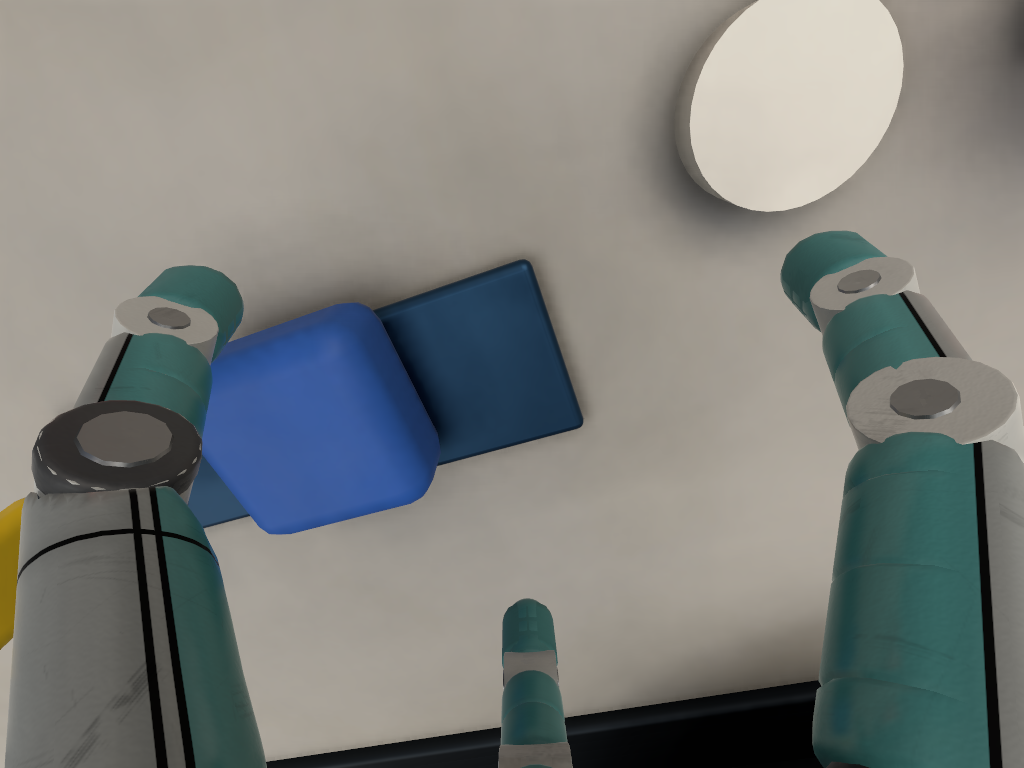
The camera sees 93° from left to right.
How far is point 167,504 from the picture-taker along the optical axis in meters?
0.06

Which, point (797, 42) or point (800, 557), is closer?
point (797, 42)

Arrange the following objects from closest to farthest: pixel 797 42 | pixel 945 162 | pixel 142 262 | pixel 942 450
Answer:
pixel 942 450
pixel 797 42
pixel 945 162
pixel 142 262

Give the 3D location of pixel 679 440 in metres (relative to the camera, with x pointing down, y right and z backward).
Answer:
(0.026, 0.078, -0.226)

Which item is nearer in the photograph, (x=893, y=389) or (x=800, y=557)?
(x=893, y=389)

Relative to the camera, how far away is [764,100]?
145 mm

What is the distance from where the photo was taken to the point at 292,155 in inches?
6.91

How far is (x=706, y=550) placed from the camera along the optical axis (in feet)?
0.84

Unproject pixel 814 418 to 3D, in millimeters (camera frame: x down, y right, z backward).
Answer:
(15, 135, -217)

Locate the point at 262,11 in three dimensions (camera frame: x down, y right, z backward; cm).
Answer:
(-11.9, -8.0, -15.6)

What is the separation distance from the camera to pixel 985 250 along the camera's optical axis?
180 mm

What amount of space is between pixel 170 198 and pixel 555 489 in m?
0.20

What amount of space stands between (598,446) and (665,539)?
0.231 ft

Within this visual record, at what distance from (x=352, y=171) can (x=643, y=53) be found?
10.7cm

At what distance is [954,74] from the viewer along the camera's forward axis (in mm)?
156

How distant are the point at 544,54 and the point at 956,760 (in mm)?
183

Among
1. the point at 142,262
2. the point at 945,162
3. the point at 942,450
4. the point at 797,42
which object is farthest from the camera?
the point at 142,262

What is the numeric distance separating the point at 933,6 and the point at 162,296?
22.6cm

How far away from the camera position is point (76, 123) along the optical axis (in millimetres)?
174

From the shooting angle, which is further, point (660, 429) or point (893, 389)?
point (660, 429)

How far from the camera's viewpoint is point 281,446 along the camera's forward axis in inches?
6.89

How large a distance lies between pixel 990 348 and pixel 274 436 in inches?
11.12

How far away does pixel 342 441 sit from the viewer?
6.80 inches
